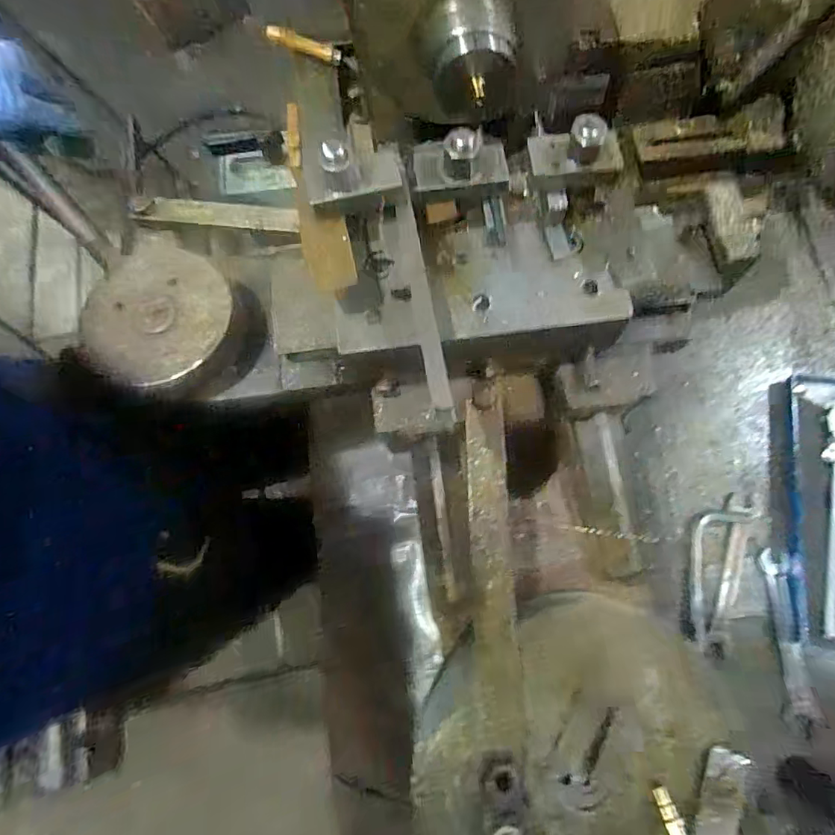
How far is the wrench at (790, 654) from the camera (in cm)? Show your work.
Edge pixels: (766, 547), (808, 738)
Actual size across the view ≈ 16.8 cm
Apparent size = √((808 - 766)² + (738 - 547)²) = 196 px
Focal length ≈ 520 px
Distance = focal length · actual size / apparent size = 520 · 16.8 / 196 = 44.6 cm
